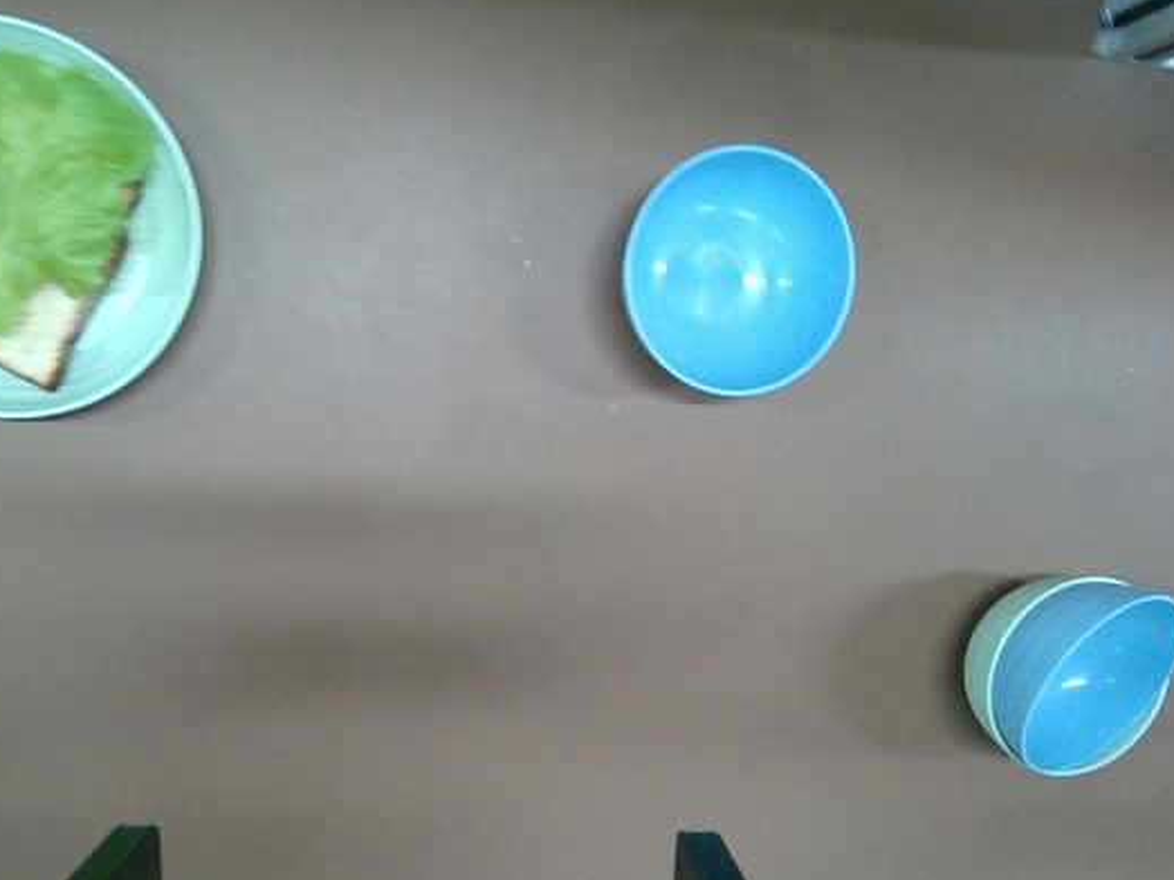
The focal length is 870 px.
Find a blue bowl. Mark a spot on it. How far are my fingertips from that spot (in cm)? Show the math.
Where the fingertips would meet: at (421, 850), depth ≈ 16.4 cm
Blue bowl: at (741, 266), depth ≈ 52.4 cm
Forward = object depth - fingertip depth = 52.4 - 16.4 = 36.0 cm
Right of the fingertips ≈ 17.1 cm
Down from the fingertips ≈ -21.7 cm
Total distance = sqrt(forward^2 + right^2 + down^2) = sqrt(36.0^2 + 17.1^2 + (-21.7)^2) = 45.4 cm
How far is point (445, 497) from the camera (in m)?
0.525
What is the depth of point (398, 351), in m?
0.507
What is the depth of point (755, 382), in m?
0.511
